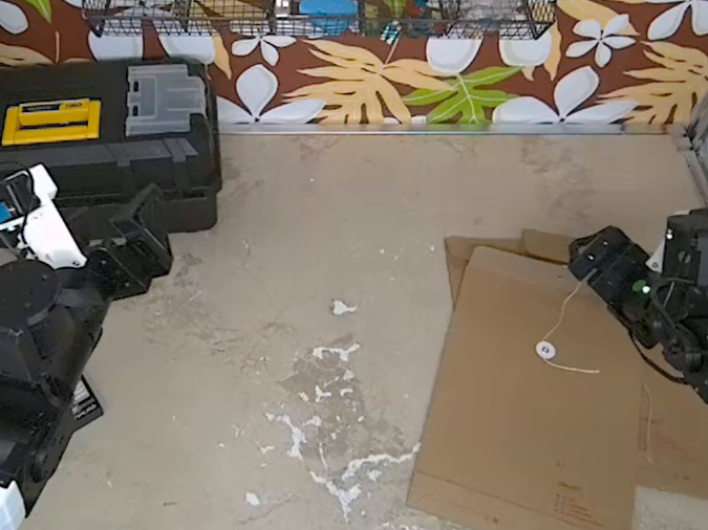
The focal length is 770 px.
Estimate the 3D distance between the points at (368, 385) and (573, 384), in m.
0.251
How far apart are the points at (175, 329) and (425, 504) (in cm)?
37.7
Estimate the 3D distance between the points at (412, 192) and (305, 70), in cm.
24.9
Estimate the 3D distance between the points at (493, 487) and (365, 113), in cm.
61.7
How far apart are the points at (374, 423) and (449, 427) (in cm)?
9.0
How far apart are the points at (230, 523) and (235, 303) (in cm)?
28.8
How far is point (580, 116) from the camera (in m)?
1.251
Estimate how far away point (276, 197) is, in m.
1.148
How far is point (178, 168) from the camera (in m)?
0.975
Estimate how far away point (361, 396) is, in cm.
94.8
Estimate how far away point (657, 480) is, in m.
0.881
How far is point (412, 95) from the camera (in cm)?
122.2
